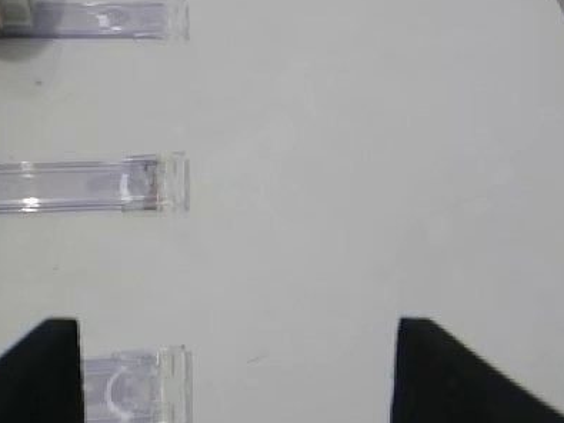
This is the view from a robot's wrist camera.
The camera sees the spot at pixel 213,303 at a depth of 0.36 meters.
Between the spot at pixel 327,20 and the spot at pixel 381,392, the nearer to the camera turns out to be the spot at pixel 381,392.
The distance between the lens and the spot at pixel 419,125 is 0.45 meters.
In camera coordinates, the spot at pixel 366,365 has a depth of 0.35 meters.
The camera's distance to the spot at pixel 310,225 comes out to 0.39 meters.
